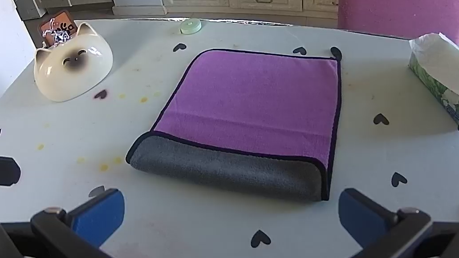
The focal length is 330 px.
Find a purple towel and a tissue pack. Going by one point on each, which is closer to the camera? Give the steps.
Purple towel: at (248, 120), depth ≈ 53.9 cm
Tissue pack: at (443, 66), depth ≈ 48.7 cm
Comparison: 48.7 < 53.9
Closer: tissue pack
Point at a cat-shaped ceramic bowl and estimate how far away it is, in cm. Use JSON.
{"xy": [67, 70], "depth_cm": 59.3}
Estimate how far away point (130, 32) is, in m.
0.788
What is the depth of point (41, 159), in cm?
52.7
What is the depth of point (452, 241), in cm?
6.4
